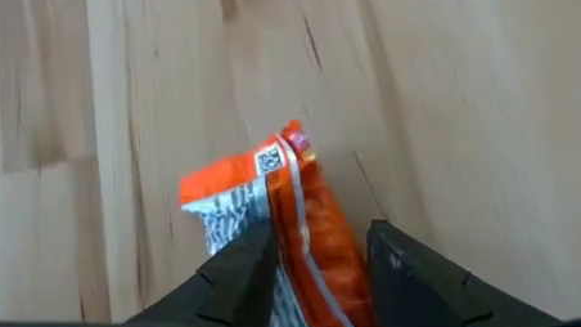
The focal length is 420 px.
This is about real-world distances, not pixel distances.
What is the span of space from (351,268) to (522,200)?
5.5 centimetres

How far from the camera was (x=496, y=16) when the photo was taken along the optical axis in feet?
0.429

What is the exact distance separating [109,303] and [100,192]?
1.24 inches

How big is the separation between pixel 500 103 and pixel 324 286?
7.6cm

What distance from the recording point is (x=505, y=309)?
0.062 meters

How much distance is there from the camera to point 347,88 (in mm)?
126

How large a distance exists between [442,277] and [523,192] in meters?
0.063

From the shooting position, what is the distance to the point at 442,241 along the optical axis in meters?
0.117

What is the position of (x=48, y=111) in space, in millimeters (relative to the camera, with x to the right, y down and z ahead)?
(-74, -16, 126)

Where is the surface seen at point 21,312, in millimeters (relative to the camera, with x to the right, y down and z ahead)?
(-75, 41, 114)

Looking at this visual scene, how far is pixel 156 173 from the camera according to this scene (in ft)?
0.399

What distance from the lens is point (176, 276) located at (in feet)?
0.379

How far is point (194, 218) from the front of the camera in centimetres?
11.9

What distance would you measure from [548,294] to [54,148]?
148 mm

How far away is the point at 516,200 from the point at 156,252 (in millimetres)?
104

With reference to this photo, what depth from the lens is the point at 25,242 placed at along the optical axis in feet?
0.386

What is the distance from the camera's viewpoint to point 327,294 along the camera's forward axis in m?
0.102

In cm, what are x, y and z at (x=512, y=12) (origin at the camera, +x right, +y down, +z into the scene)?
(7.0, -4.7, 13.1)
